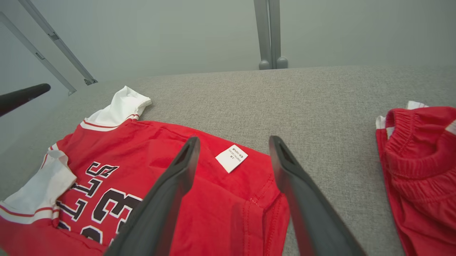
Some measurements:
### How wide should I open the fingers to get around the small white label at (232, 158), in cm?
2.9cm

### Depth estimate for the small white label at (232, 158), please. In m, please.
0.198m

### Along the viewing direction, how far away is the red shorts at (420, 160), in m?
0.131m

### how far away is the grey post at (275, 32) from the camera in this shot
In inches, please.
20.3in

